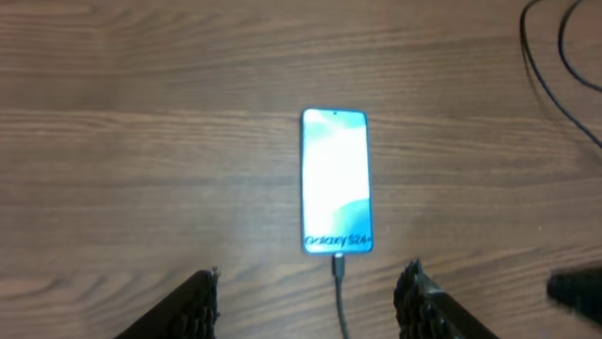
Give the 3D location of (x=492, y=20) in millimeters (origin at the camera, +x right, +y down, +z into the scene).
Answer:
(265, -207, 483)

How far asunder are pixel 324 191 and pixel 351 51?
0.585ft

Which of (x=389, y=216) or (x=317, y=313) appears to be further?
(x=389, y=216)

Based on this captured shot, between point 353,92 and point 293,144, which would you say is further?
point 353,92

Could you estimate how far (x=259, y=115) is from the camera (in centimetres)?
38.8

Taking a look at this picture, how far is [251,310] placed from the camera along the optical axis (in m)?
0.347

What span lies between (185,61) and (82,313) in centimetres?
27.0

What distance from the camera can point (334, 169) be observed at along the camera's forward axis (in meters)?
0.385

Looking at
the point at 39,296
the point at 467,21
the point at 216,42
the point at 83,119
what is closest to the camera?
the point at 39,296

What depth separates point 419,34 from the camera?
45.4cm

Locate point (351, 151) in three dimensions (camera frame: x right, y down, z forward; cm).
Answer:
(5.6, -2.1, 39.3)

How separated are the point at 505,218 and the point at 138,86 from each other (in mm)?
447

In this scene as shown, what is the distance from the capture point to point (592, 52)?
50.8 cm

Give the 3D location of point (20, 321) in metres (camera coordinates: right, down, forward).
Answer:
(-0.249, 0.134, 0.307)

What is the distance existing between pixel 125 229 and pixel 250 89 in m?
0.195

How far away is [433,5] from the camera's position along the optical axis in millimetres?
468

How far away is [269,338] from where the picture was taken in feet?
1.131

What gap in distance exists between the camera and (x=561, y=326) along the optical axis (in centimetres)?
41.0

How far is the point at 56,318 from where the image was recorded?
1.025 ft

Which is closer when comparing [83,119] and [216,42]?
[83,119]

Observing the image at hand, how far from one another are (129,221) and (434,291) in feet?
1.055

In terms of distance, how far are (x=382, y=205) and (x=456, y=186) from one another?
98 mm

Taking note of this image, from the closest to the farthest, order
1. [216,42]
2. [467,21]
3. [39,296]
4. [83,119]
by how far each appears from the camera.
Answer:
[39,296] < [83,119] < [216,42] < [467,21]
